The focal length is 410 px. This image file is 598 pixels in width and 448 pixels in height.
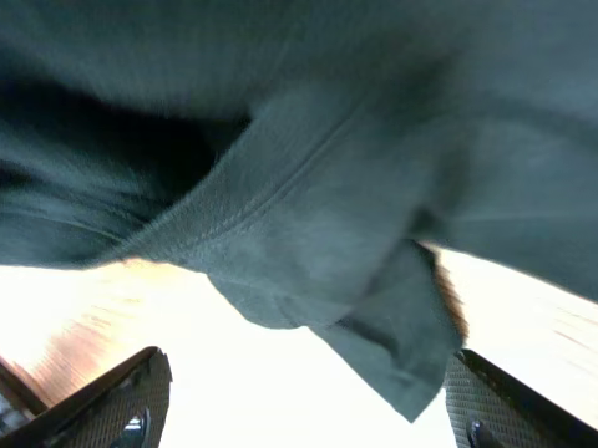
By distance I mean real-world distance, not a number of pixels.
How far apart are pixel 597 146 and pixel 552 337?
0.111m

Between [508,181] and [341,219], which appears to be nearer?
[508,181]

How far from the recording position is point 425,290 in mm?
262

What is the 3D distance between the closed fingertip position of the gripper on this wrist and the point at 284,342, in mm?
236

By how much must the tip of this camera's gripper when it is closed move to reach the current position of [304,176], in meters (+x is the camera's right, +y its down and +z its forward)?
(0.002, -0.066, 0.167)

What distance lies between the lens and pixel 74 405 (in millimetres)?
66

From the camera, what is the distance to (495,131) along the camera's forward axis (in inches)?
9.18

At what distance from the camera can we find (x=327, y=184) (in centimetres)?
26.2

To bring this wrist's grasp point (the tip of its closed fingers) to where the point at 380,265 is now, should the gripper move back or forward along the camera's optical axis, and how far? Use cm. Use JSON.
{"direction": "forward", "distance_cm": 17.3}

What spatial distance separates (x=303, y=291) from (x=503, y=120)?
17.1 cm

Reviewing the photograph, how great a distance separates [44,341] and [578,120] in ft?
1.889

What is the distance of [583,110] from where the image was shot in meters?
0.215

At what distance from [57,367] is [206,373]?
237mm

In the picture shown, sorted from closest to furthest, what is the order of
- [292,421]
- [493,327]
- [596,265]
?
[596,265]
[493,327]
[292,421]

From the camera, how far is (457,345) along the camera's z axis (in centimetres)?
25.7

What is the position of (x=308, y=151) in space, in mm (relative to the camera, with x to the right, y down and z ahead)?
(6, -46, 256)

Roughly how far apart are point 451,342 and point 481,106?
14.8cm

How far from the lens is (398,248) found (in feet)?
0.865

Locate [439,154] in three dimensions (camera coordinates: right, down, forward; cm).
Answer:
(8.6, -4.2, 24.5)

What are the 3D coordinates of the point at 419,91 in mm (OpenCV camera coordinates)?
(72, -79, 238)

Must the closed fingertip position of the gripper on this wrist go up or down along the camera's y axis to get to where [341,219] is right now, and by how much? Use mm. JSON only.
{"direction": "up", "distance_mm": 37}

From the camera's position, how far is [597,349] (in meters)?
0.222

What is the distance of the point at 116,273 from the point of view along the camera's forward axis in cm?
41.5

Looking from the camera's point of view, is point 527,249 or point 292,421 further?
point 292,421

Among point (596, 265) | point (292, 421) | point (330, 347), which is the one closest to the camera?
point (596, 265)

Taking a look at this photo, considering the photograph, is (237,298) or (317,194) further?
(237,298)
